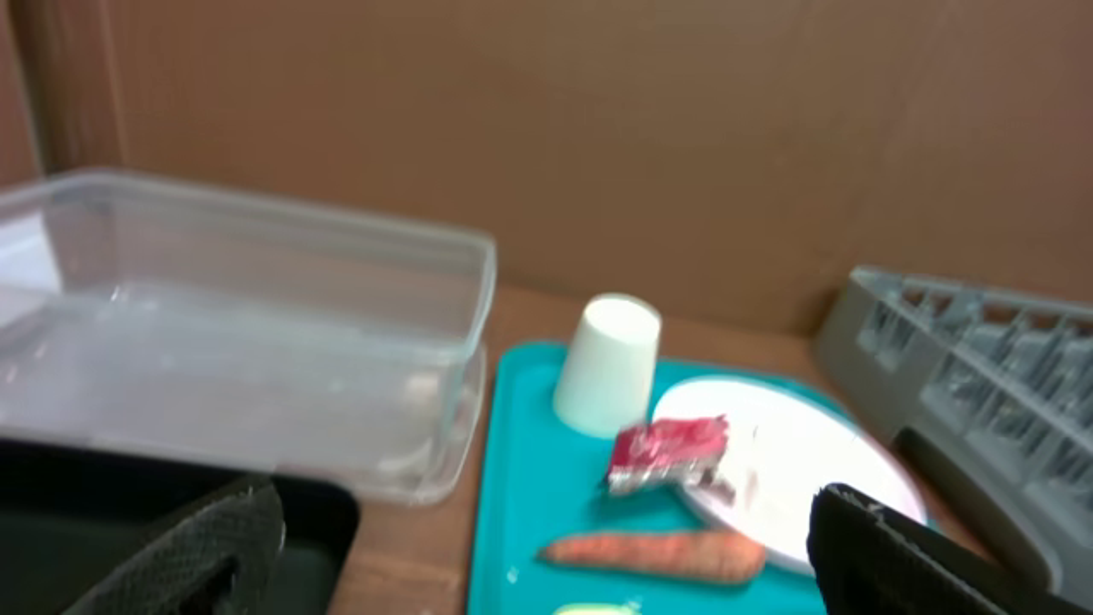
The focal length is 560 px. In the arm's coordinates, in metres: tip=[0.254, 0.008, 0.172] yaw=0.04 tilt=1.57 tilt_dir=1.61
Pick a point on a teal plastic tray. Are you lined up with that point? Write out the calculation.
Teal plastic tray: at (540, 501)
Spot straight below the gripper: below the picture
Offset right in the picture ~ 0.032 m
Offset up in the picture ~ 0.183 m
Picture right, in the arm's axes = (cos(yaw), sin(yaw)) = (cos(0.04), sin(0.04)) = (0.999, 0.040)
Picture up, in the arm's axes = (-sin(yaw), cos(yaw)) = (-0.040, 0.999)
Move = offset right * picture right + offset up * picture up = 0.032 * (0.999, 0.040) + 0.183 * (-0.040, 0.999) = (0.025, 0.184) m
Target = tip + move = (0.254, 0.008) + (0.025, 0.184) = (0.279, 0.192) m
Distance to move = sqrt(0.025**2 + 0.184**2) = 0.186 m
Lined up (within 0.02 m)? 0.186 >= 0.02, so no
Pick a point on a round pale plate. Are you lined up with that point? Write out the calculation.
Round pale plate: at (810, 451)
Spot straight below the gripper: below the picture
Offset right in the picture ~ 0.239 m
Offset up in the picture ~ 0.262 m
Picture right, in the arm's axes = (cos(yaw), sin(yaw)) = (cos(0.04), sin(0.04)) = (0.999, 0.040)
Picture up, in the arm's axes = (-sin(yaw), cos(yaw)) = (-0.040, 0.999)
Move = offset right * picture right + offset up * picture up = 0.239 * (0.999, 0.040) + 0.262 * (-0.040, 0.999) = (0.228, 0.271) m
Target = tip + move = (0.254, 0.008) + (0.228, 0.271) = (0.482, 0.279) m
Distance to move = sqrt(0.228**2 + 0.271**2) = 0.354 m
Lined up (within 0.02 m)? 0.354 >= 0.02, so no
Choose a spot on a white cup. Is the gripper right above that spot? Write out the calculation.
White cup: at (605, 383)
Spot straight below the gripper: below the picture
Offset right in the picture ~ 0.070 m
Offset up in the picture ~ 0.262 m
Picture right, in the arm's axes = (cos(yaw), sin(yaw)) = (cos(0.04), sin(0.04)) = (0.999, 0.040)
Picture up, in the arm's axes = (-sin(yaw), cos(yaw)) = (-0.040, 0.999)
Move = offset right * picture right + offset up * picture up = 0.070 * (0.999, 0.040) + 0.262 * (-0.040, 0.999) = (0.059, 0.265) m
Target = tip + move = (0.254, 0.008) + (0.059, 0.265) = (0.313, 0.273) m
Distance to move = sqrt(0.059**2 + 0.265**2) = 0.271 m
Lined up (within 0.02 m)? 0.271 >= 0.02, so no
